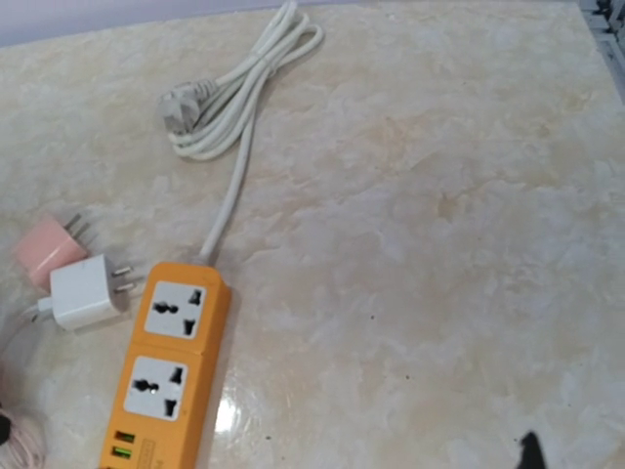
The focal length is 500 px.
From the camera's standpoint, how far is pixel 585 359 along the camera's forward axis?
296 millimetres

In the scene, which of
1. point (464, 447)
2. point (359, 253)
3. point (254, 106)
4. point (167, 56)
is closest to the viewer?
point (464, 447)

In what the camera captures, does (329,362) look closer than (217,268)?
Yes

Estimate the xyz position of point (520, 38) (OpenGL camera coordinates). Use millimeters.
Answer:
(199, 184, -428)

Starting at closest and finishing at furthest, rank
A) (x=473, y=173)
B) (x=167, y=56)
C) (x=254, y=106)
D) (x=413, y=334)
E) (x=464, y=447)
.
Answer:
(x=464, y=447) → (x=413, y=334) → (x=473, y=173) → (x=254, y=106) → (x=167, y=56)

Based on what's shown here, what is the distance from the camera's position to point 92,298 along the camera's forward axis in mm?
313

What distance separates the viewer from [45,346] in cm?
32.8

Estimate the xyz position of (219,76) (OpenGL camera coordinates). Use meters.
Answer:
(-0.079, 0.141, -0.430)

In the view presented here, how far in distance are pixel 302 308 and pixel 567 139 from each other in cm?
25.3

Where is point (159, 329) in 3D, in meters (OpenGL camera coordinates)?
(-0.091, -0.058, -0.296)

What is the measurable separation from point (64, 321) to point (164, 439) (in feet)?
0.369

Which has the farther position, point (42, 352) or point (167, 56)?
point (167, 56)

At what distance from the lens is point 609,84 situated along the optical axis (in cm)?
39.8

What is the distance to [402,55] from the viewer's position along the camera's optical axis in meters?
0.425

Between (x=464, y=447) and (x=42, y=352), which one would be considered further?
(x=42, y=352)

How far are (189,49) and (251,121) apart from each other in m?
0.118

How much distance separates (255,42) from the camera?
0.446 m

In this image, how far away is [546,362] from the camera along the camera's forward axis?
29.8 centimetres

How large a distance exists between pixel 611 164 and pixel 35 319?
0.461 meters

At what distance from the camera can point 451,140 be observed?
1.247 ft

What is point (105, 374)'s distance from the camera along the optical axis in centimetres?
31.6

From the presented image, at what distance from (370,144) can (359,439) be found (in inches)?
8.55
